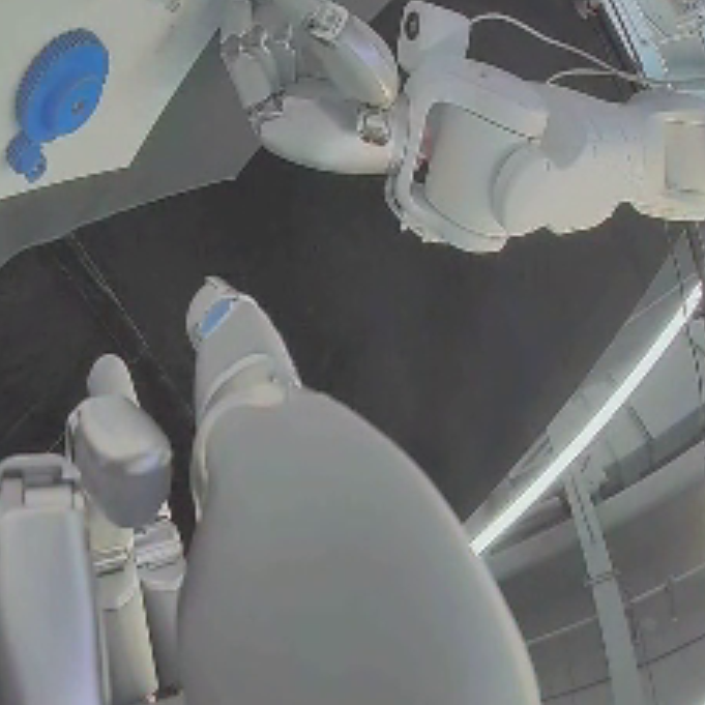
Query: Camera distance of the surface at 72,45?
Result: Looking through the camera, the surface at 72,45 is about 17.4 centimeters away.
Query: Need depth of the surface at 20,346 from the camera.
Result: The z-distance from the camera to the surface at 20,346 is 63.0 centimeters.
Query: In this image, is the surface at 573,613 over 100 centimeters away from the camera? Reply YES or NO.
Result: YES
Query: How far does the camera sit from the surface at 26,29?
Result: In camera coordinates, the surface at 26,29 has a depth of 14.5 centimeters.
